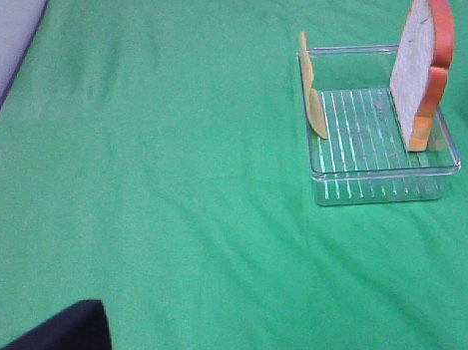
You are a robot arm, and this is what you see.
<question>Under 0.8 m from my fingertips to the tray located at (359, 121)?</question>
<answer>Yes</answer>
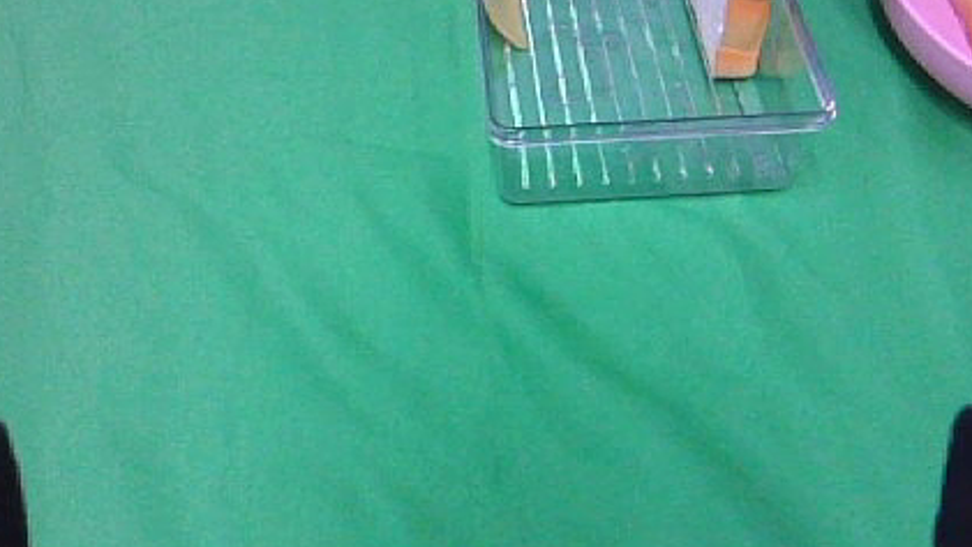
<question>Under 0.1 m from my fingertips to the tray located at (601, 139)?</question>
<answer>No</answer>
